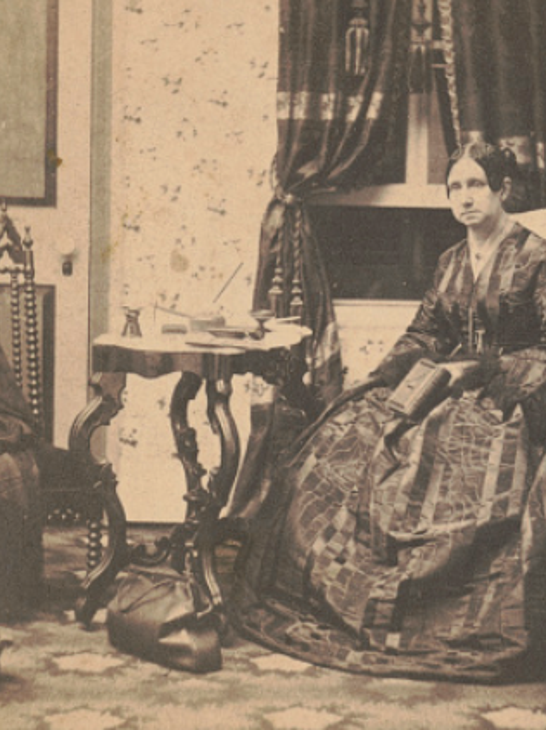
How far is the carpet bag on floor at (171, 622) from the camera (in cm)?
297.3
